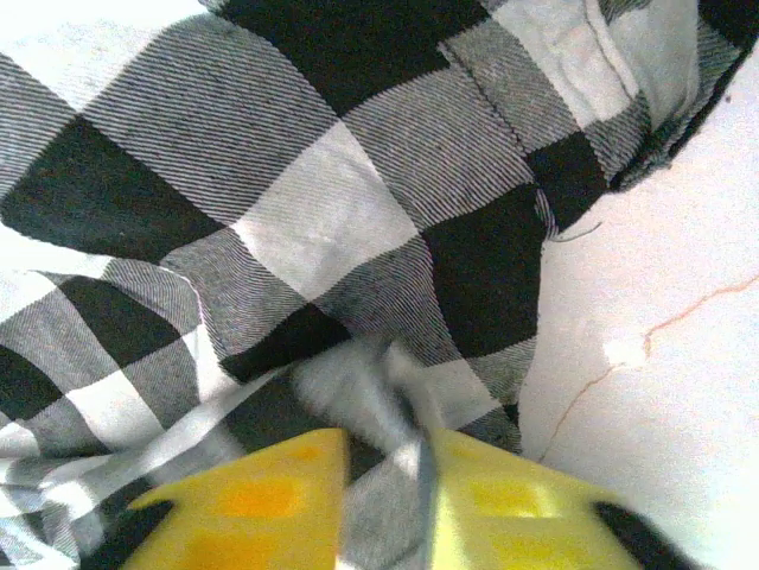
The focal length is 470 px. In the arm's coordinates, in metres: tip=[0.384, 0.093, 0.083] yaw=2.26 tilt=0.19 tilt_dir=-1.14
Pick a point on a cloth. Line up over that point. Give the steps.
Cloth: at (409, 178)
Where the gripper would land: (414, 332)
Error right in the image ~ -0.005 m
Error up in the image ~ 0.043 m
Image right, in the arm's axes = (cos(yaw), sin(yaw)) = (cos(2.26), sin(2.26)) = (-0.636, 0.772)
Image up, in the arm's axes = (-sin(yaw), cos(yaw)) = (-0.772, -0.636)
Move = error right * image right + error up * image up = -0.005 * (-0.636, 0.772) + 0.043 * (-0.772, -0.636) = (-0.030, -0.031) m
Goal = tip + move = (0.384, 0.093) + (-0.030, -0.031) = (0.354, 0.062) m
Length of the move = sqrt((-0.030)**2 + (-0.031)**2) = 0.043 m
Lined up to begin with (within 0.02 m)? 0.043 >= 0.02, so no
